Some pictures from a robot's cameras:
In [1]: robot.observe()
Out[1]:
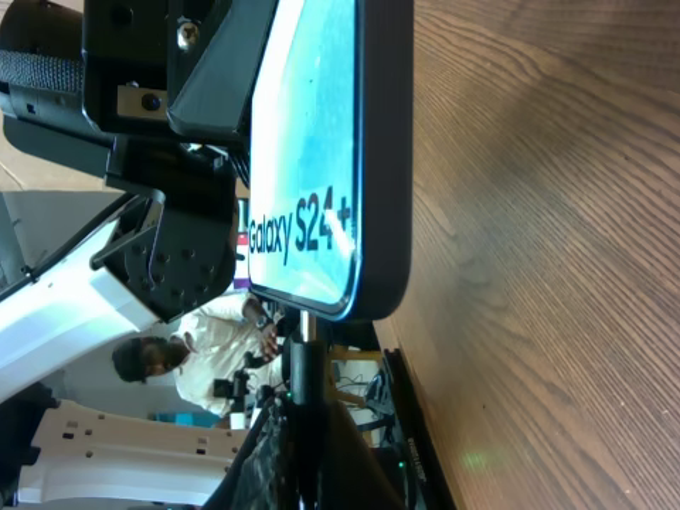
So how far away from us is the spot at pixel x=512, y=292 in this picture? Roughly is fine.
Approximately 32cm.

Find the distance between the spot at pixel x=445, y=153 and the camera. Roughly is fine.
Approximately 43cm.

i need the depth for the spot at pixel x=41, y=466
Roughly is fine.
Approximately 34cm.

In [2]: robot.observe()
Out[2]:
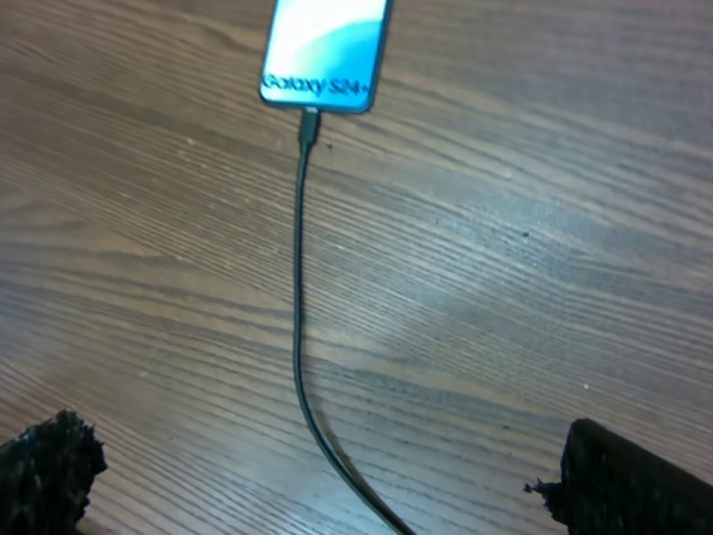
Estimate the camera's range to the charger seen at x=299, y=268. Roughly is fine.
Approximately 30cm.

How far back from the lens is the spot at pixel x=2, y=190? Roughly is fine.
Approximately 35cm.

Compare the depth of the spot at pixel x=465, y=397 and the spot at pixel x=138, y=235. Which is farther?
The spot at pixel x=138, y=235.

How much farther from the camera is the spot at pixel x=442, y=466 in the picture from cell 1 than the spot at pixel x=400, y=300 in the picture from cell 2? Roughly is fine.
14cm.

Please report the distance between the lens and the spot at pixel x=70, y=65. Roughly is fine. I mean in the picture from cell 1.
Approximately 19cm.

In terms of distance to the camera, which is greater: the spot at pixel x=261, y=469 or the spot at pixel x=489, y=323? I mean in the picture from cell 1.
The spot at pixel x=489, y=323.

